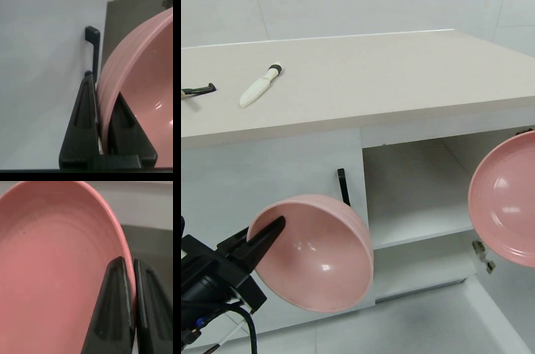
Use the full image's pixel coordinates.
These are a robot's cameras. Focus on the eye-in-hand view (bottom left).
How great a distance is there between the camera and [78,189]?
15.0cm

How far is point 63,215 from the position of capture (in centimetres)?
17.2

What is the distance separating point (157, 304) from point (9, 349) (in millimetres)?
134

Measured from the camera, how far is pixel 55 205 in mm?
175

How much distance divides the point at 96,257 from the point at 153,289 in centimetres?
5.5

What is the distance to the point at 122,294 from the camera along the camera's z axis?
0.320 ft

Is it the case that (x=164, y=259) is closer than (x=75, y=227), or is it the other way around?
(x=75, y=227)

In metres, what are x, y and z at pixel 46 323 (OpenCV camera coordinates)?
(-0.028, 0.039, 0.173)

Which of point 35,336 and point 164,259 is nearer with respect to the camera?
point 35,336

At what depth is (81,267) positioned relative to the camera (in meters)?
0.161

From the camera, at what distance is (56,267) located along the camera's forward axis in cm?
17.5

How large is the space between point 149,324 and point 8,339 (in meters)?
0.138

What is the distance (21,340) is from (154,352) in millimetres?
132

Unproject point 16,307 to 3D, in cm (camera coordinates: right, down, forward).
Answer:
(-5.4, 3.1, 19.3)

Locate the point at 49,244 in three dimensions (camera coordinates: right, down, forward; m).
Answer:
(-0.027, -0.017, 0.181)

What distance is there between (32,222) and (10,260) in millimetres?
37

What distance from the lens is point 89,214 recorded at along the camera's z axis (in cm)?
15.4

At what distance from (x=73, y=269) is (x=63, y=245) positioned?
2.0 centimetres

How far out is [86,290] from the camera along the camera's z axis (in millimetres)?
155

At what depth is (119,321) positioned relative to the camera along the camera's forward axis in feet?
0.281
